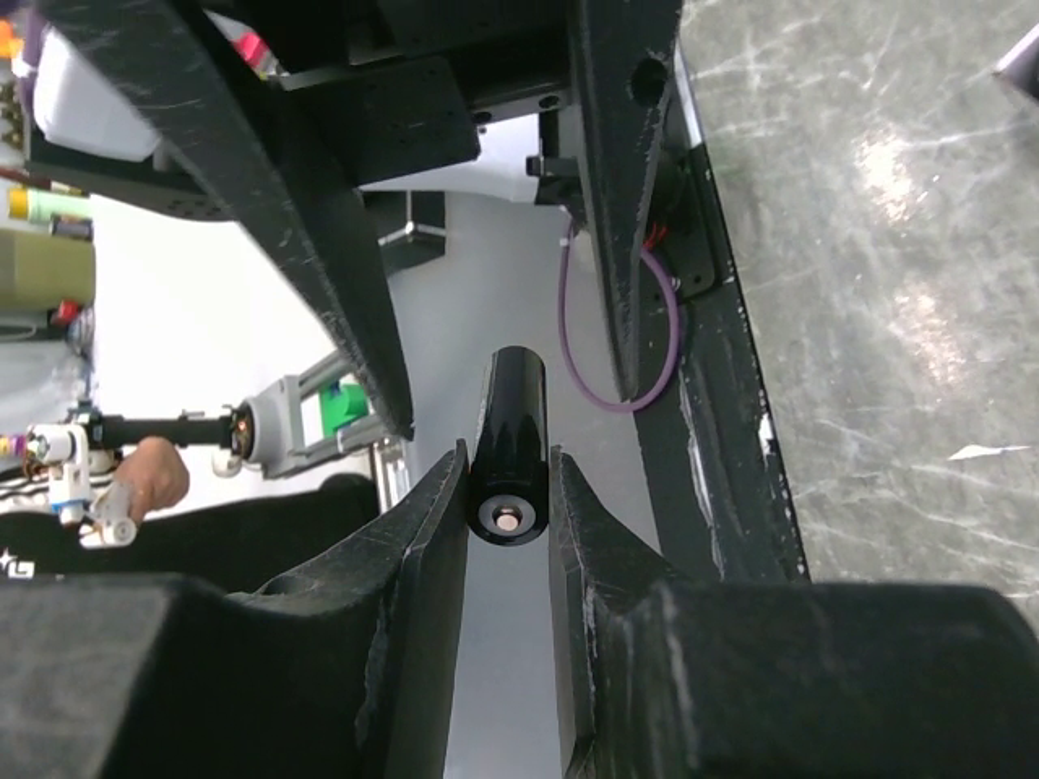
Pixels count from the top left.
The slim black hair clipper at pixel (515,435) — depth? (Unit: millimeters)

146 mm

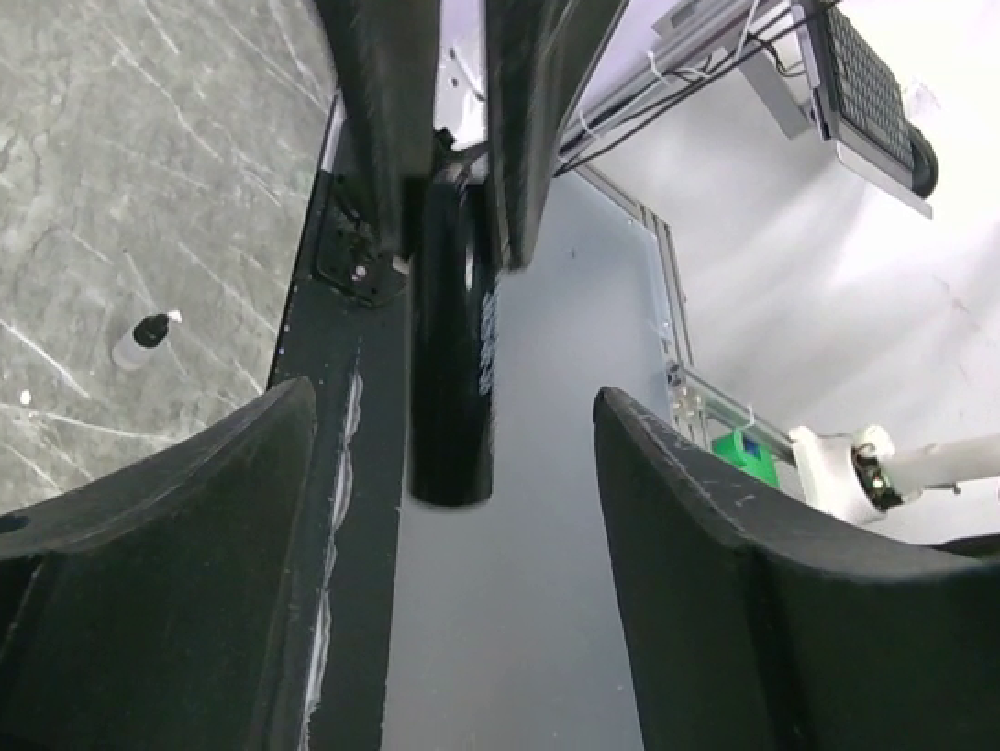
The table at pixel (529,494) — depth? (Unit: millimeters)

628 mm

